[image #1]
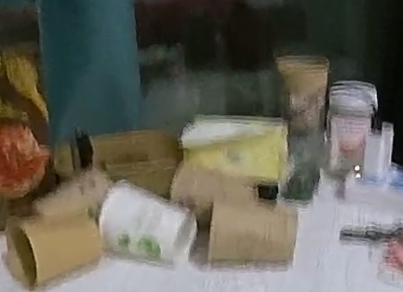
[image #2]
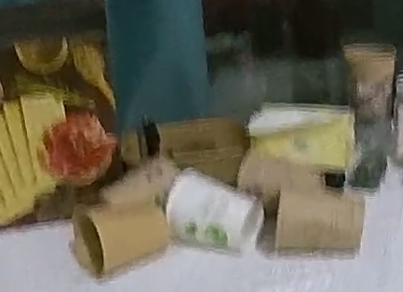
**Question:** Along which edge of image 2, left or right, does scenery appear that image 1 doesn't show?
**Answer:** left

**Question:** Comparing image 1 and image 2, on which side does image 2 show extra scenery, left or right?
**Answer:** left

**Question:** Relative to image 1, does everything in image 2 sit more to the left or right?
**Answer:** right

